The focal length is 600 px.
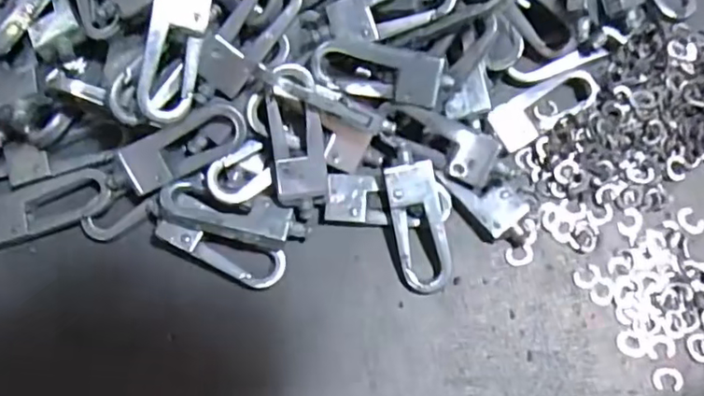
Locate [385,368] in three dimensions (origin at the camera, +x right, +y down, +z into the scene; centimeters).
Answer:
(1.0, 4.9, 17.4)

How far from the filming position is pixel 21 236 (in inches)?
7.03

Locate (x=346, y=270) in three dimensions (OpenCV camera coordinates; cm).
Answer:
(-0.2, 2.2, 18.1)

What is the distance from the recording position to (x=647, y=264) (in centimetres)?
18.0

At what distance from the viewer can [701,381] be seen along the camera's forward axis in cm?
17.2

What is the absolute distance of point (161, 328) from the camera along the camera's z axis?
0.582ft

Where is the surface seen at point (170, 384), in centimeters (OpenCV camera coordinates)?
(-5.2, 5.4, 17.3)

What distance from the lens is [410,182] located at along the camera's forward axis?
176 millimetres

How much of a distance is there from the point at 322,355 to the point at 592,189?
0.316ft

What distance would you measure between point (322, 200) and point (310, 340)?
41 mm

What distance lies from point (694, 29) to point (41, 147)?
8.38 inches

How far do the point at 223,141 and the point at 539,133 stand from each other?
0.10 m

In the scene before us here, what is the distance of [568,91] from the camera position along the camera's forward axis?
7.70 inches

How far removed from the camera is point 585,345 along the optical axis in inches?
6.91

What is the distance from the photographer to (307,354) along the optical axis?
17.5 cm

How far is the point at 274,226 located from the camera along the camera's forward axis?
0.569ft

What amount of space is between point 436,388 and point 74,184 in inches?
4.90
